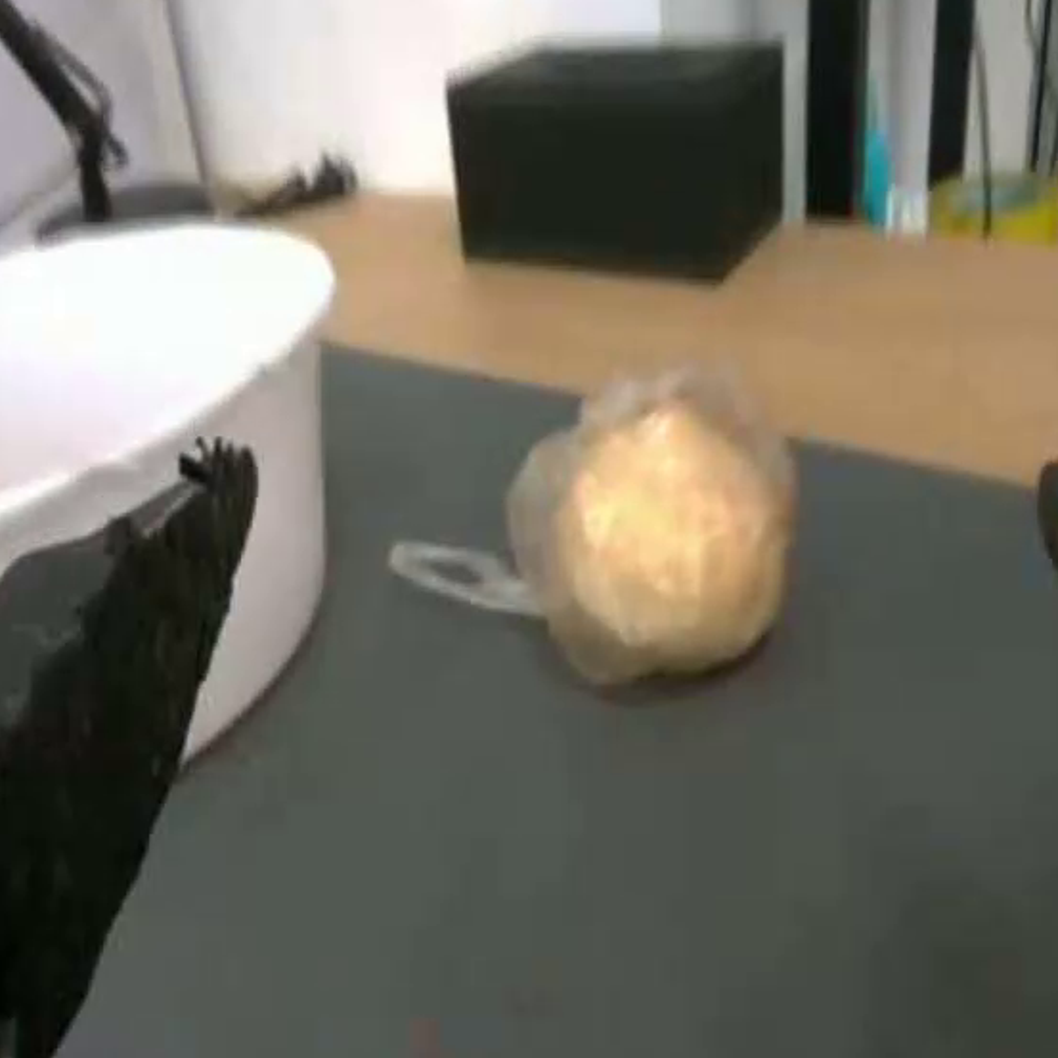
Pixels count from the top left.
Length of the black box? No need to be exact. That's around 224 mm.
What's the spatial distance between the black box at pixel (617, 159) and the white round bowl at pixel (18, 398)? No need to be exact. Best guess: 350 mm.
Could you estimate how far the white round bowl is from the camera? No need to be exact. About 412 mm from the camera.
